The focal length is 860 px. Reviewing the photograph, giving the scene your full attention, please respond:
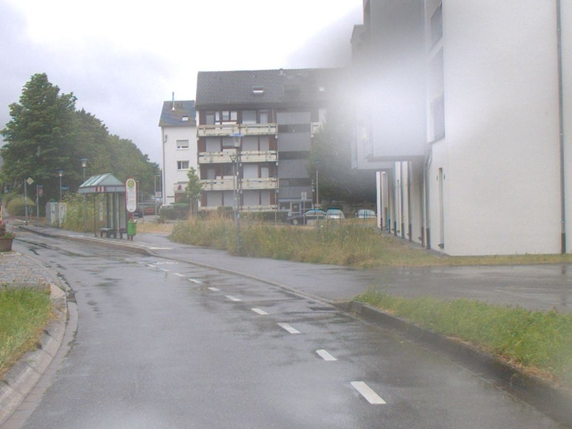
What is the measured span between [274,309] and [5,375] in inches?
253

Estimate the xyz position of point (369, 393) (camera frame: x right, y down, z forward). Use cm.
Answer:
(69, 142, 722)

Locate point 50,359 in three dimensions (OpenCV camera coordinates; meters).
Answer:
(-2.45, 1.44, 8.89)

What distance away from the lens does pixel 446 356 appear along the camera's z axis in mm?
9459

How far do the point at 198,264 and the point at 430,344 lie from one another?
52.5 feet

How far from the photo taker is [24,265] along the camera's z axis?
25335 mm

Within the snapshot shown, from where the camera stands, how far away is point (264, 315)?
12655mm

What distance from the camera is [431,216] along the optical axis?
30193mm

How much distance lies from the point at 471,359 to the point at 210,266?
51.4ft

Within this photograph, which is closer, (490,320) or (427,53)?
(490,320)

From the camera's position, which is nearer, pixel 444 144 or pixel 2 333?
pixel 2 333

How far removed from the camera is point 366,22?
35.0 metres

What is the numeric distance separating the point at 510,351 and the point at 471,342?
78 centimetres

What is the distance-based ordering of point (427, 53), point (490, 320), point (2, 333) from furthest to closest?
1. point (427, 53)
2. point (490, 320)
3. point (2, 333)

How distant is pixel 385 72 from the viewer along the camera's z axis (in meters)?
31.0

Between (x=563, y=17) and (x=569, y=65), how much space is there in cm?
137

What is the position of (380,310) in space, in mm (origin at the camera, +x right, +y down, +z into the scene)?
(1322, 1278, 12146)

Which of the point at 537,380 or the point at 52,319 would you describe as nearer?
the point at 537,380

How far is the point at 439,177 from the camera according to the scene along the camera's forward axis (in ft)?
91.7

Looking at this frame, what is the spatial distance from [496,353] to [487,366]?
0.26 metres

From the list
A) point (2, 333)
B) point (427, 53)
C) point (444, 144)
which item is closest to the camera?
point (2, 333)

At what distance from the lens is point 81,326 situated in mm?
11954

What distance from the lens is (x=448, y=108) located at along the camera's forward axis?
25736mm
